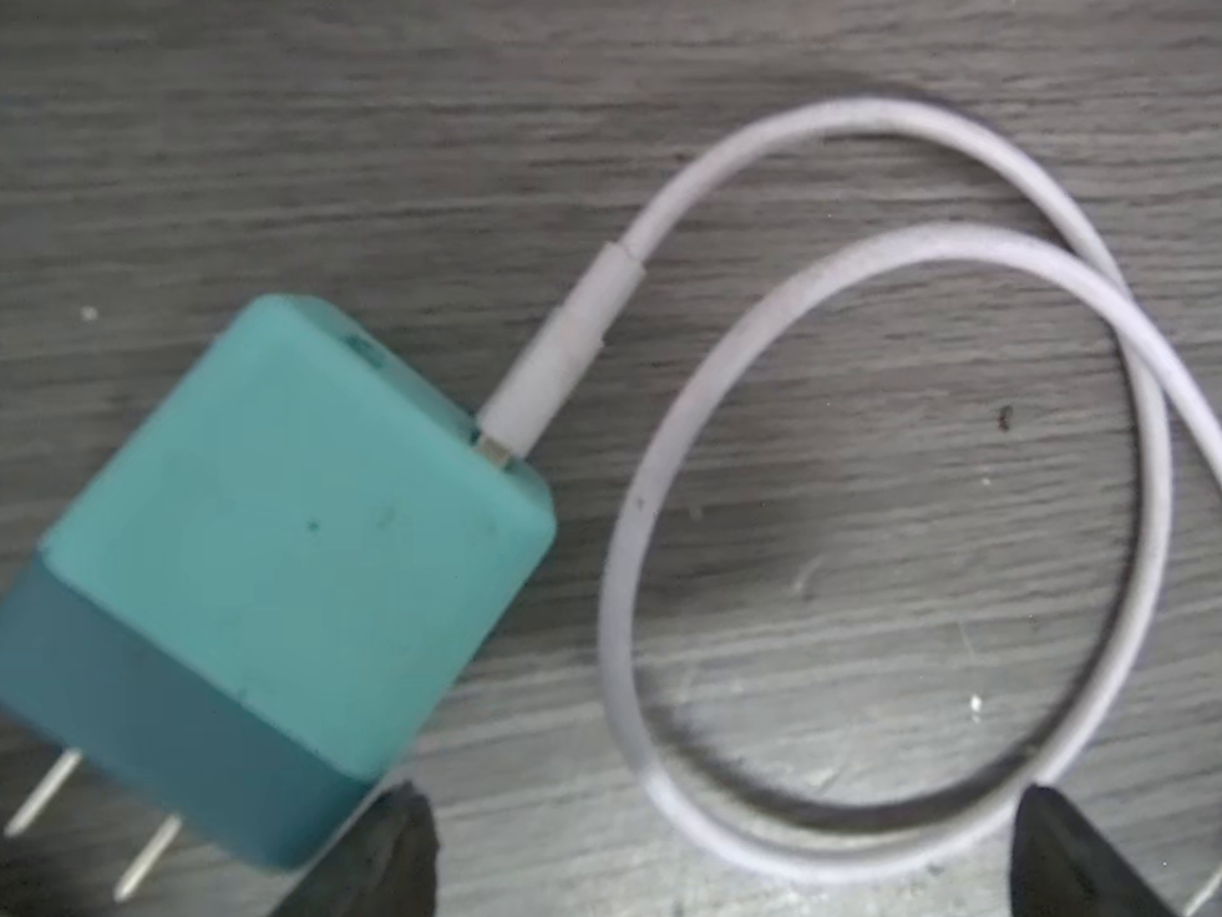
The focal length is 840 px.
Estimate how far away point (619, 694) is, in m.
0.115
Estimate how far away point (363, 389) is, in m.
0.081
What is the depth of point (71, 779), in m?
0.103
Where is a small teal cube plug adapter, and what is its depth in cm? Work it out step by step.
Pixel: (244, 618)
Edges: (107, 464), (436, 701)
Size in the image = √((436 − 107)² + (701 − 464)²) = 405 px
Real size ≈ 3.6 cm
Distance = focal length × real size ÷ size in the image = 840 × 3.6 ÷ 405 = 7.5 cm
